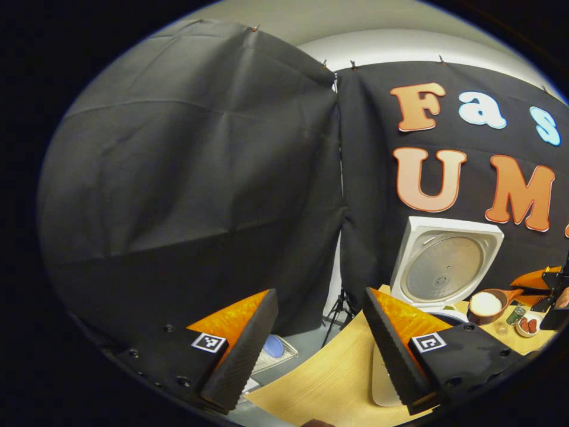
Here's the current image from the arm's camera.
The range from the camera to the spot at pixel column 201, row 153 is 17.0 in.
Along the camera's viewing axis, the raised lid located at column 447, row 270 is 10.6 in out.
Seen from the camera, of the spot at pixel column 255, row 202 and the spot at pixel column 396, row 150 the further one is the spot at pixel column 396, row 150.
